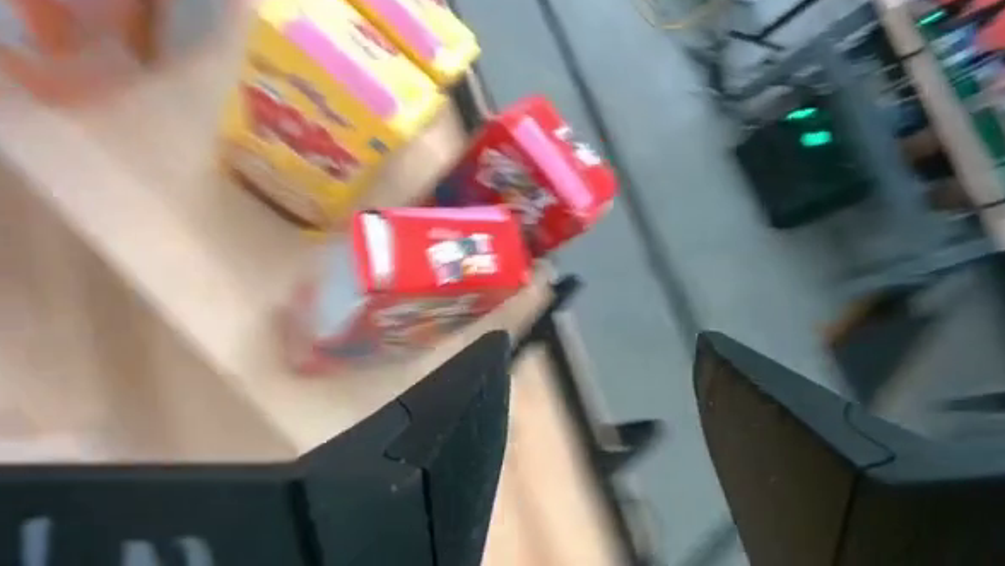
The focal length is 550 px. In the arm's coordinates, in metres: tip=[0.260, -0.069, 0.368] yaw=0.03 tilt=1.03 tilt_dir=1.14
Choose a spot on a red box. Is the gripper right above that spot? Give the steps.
Red box: pixel (426, 265)
Spot straight below the gripper: (298, 483)
Offset right in the image: about 0.005 m
Offset up in the image: about 0.071 m
Image right, in the arm's axes = (cos(yaw), sin(yaw)) = (cos(0.03), sin(0.03)) = (1.000, 0.030)
Image up, in the arm's axes = (-sin(yaw), cos(yaw)) = (-0.030, 1.000)
Move = offset right * image right + offset up * image up = 0.005 * (1.000, 0.030) + 0.071 * (-0.030, 1.000) = (0.003, 0.071) m
Target = tip + move = (0.260, -0.069) + (0.003, 0.071) = (0.263, 0.002) m
Distance to move = sqrt(0.003^2 + 0.071^2) = 0.071 m
Lined up (within 0.02 m)? 0.071 >= 0.02, so no
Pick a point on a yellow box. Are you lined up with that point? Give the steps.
Yellow box: pixel (334, 101)
Spot straight below the gripper: (298, 483)
Offset right in the image: about -0.044 m (measured in the arm's xy plane; from this camera angle, the point appears right of the landing spot)
Offset up in the image: about 0.135 m
Image right, in the arm's axes = (cos(yaw), sin(yaw)) = (cos(0.03), sin(0.03)) = (1.000, 0.030)
Image up, in the arm's axes = (-sin(yaw), cos(yaw)) = (-0.030, 1.000)
Move = offset right * image right + offset up * image up = -0.044 * (1.000, 0.030) + 0.135 * (-0.030, 1.000) = (-0.048, 0.134) m
Target = tip + move = (0.260, -0.069) + (-0.048, 0.134) = (0.212, 0.065) m
Distance to move = sqrt((-0.048)^2 + 0.134^2) = 0.142 m
Lined up (within 0.02 m)? 0.142 >= 0.02, so no
